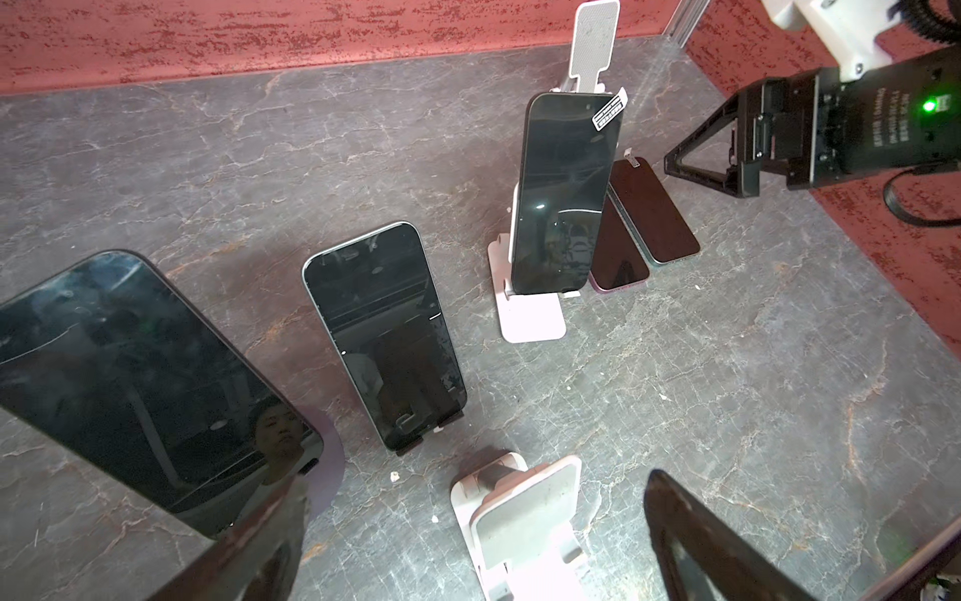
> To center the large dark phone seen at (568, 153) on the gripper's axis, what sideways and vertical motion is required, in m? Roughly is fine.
Move 0.07m right and 0.06m up.
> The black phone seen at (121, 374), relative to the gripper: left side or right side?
For the black phone seen at (121, 374), it's left.
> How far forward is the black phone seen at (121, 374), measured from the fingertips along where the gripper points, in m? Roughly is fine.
0.06m from the fingertips.
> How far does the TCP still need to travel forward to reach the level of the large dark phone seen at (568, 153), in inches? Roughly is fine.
Roughly 8in.
